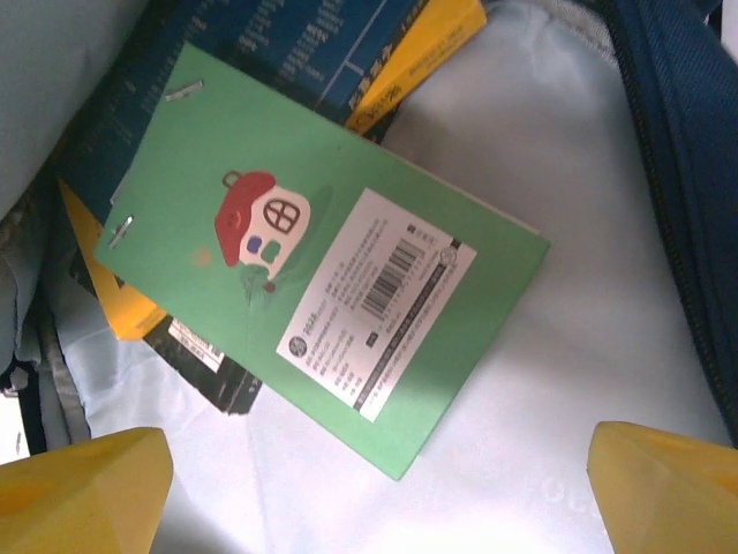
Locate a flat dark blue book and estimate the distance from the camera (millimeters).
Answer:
[288, 52], 168 millimeters

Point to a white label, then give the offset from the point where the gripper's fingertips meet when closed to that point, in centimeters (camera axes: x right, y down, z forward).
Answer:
(208, 358), offset (-7.3, -0.1, 10.6)

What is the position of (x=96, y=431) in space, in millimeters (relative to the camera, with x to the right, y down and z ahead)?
(-138, 76, 229)

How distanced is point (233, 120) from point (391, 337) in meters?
0.10

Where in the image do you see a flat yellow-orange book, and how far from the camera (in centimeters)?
(421, 46), 16.0 centimeters

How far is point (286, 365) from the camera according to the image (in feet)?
0.50

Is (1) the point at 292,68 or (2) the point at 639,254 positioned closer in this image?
(2) the point at 639,254

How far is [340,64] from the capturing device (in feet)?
0.53

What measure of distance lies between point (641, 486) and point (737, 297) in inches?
2.70

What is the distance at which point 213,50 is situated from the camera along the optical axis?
0.18 meters

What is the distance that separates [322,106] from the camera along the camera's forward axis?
16.2 centimetres

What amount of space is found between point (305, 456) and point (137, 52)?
19.4 cm

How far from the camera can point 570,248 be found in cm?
14.7

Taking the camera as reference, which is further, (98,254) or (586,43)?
(98,254)

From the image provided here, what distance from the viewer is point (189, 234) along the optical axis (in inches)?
6.70

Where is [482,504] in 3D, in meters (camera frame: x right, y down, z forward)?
(0.038, 0.074, 0.149)

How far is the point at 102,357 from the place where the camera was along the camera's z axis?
9.39 inches

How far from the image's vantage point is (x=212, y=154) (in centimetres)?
16.7

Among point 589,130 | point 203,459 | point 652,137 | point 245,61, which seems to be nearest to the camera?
point 652,137

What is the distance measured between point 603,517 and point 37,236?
11.13 inches

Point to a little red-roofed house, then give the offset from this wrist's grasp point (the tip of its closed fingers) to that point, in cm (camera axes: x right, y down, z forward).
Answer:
(268,219), offset (-3.7, -5.6, 6.4)
